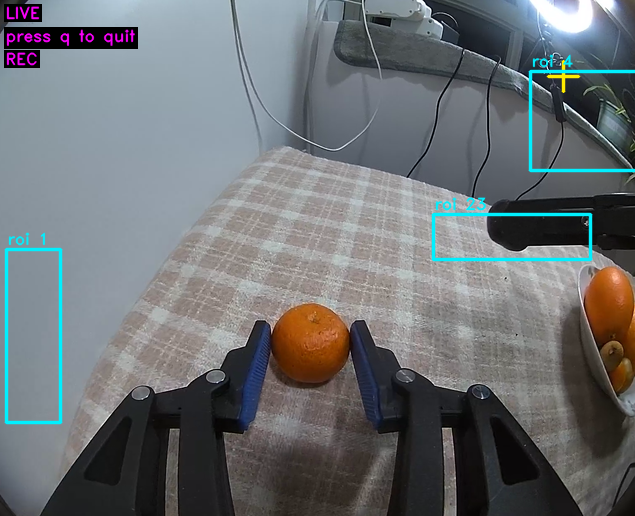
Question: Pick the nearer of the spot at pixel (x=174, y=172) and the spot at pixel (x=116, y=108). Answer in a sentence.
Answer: Of the two, the spot at pixel (x=174, y=172) and the spot at pixel (x=116, y=108), the one nearest the camera is the spot at pixel (x=116, y=108).

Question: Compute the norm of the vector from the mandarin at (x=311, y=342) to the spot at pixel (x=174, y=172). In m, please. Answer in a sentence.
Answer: The distance from the mandarin at (x=311, y=342) to the spot at pixel (x=174, y=172) is 0.152 m.

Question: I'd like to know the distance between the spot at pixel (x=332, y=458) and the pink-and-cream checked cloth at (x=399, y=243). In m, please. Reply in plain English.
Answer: Straight-line distance, the spot at pixel (x=332, y=458) to the pink-and-cream checked cloth at (x=399, y=243): 0.160 m.

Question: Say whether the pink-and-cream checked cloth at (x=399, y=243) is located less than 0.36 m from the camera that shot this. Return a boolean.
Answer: True

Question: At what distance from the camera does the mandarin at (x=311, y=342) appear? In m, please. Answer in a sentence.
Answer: The photo places the mandarin at (x=311, y=342) at a depth of 0.105 m.

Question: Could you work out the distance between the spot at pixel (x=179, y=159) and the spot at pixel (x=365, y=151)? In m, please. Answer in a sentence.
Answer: The real-world distance between the spot at pixel (x=179, y=159) and the spot at pixel (x=365, y=151) is approximately 0.357 m.

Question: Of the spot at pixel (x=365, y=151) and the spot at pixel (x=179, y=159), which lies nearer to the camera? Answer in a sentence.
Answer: Checking the spot at pixel (x=365, y=151) against the spot at pixel (x=179, y=159), the one with less depth is the spot at pixel (x=179, y=159).

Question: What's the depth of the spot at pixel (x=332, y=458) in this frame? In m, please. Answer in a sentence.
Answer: The spot at pixel (x=332, y=458) lies at roughly 0.093 m from the camera.

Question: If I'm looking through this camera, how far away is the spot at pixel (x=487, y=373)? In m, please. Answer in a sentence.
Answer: From the viewpoint of this photo, the spot at pixel (x=487, y=373) is 0.125 m away.

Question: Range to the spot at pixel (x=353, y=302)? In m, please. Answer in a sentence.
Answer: Relative to the camera, the spot at pixel (x=353, y=302) sits at a depth of 0.158 m.

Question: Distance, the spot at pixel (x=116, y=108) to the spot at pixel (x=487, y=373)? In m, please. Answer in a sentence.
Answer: The spot at pixel (x=116, y=108) and the spot at pixel (x=487, y=373) sit about 0.270 m from each other.

